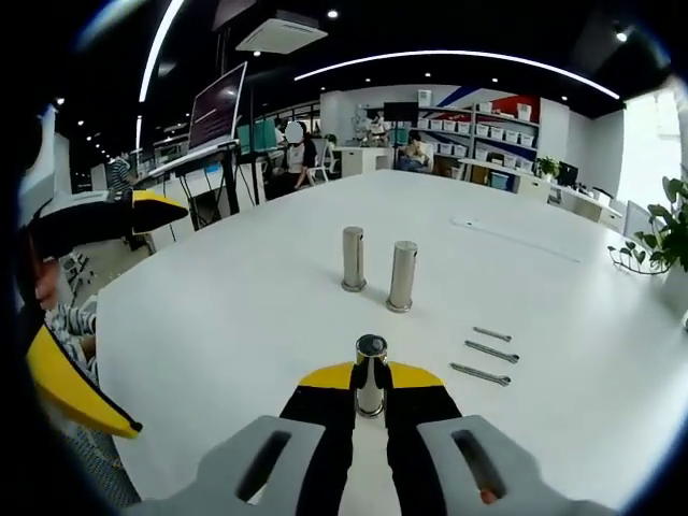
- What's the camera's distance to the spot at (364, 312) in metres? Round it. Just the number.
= 0.21
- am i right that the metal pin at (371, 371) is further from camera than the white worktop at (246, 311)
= No
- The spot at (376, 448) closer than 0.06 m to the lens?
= No
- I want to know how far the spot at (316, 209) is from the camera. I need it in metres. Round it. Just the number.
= 0.48
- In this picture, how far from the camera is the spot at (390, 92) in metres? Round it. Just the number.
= 4.52
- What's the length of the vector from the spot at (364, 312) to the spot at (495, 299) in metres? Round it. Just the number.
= 0.14
